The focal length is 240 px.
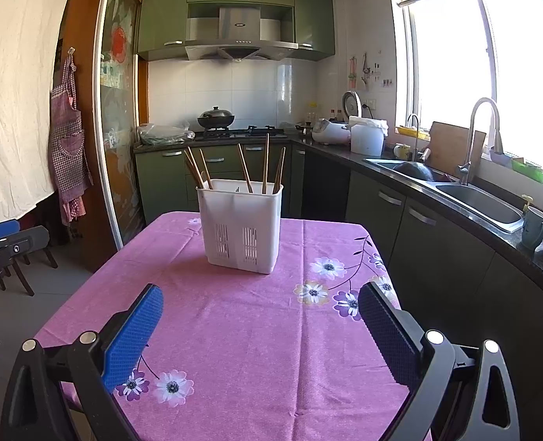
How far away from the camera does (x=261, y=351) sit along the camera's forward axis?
0.285 metres

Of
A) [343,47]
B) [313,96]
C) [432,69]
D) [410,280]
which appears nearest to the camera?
[410,280]

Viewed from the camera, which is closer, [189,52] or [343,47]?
[189,52]

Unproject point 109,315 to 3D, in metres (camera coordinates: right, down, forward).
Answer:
(-0.262, 0.157, 0.306)

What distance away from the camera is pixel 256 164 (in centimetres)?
189.6

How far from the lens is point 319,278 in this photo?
43.1 centimetres

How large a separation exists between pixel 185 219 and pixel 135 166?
4.708 feet

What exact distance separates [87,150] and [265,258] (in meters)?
1.296

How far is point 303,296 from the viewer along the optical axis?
0.386m

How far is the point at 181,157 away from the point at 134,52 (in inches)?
41.49

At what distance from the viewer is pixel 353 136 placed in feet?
4.293

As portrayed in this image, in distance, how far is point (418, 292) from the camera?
716mm

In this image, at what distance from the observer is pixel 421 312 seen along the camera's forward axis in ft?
2.284

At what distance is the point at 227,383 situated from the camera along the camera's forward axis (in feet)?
0.782

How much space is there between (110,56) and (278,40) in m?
1.621

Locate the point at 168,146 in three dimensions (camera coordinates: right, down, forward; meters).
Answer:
(-0.786, -0.571, 1.673)

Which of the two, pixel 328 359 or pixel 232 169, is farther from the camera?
pixel 232 169

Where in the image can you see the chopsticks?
(245, 168)
